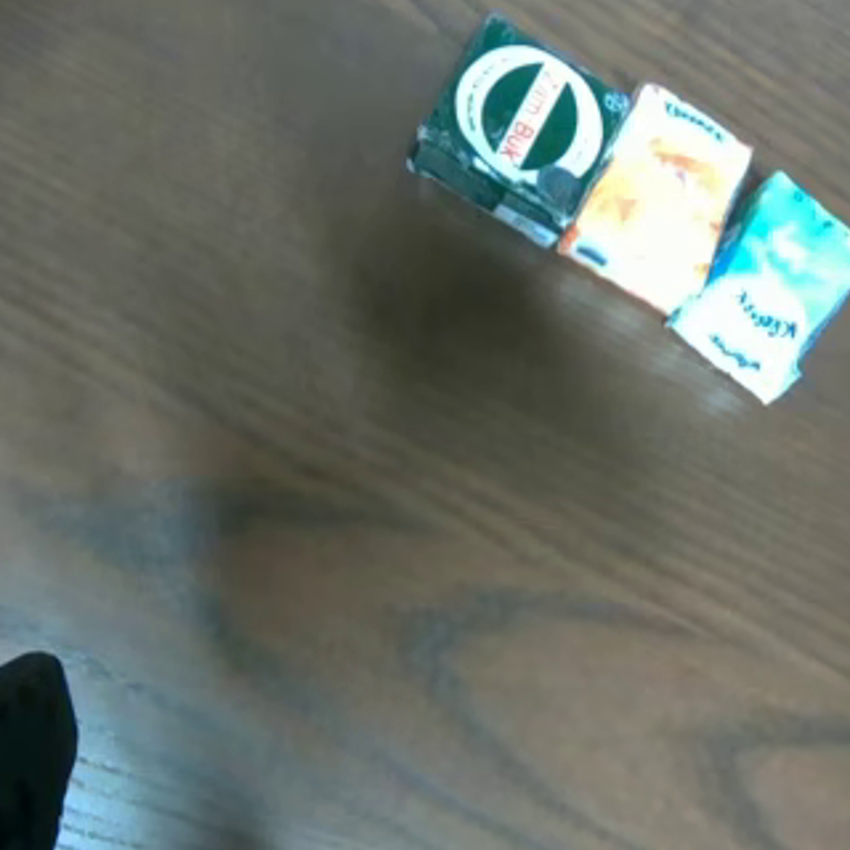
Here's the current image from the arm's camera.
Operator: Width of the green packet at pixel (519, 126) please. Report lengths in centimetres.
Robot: Around 6 cm, I'd say.
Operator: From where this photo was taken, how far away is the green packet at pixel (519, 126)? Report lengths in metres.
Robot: Approximately 0.31 m.
